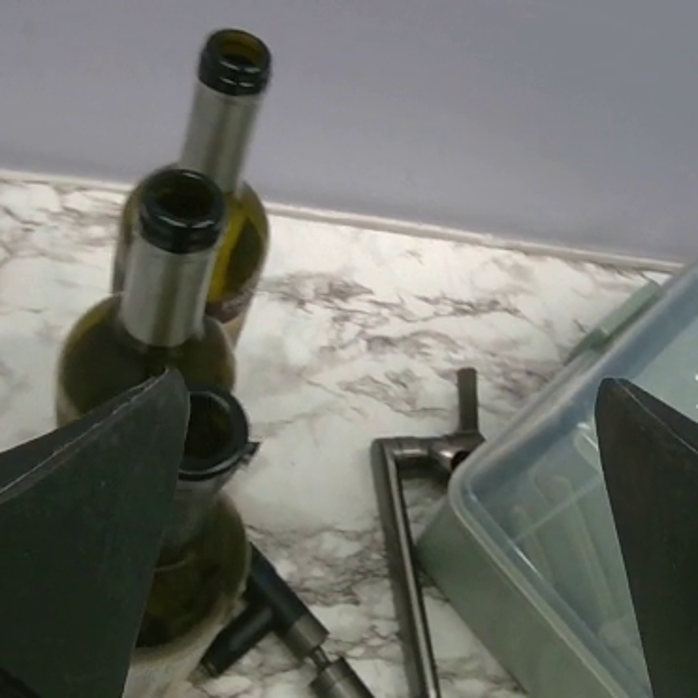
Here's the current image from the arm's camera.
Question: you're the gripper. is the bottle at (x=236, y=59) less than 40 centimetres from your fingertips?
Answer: Yes.

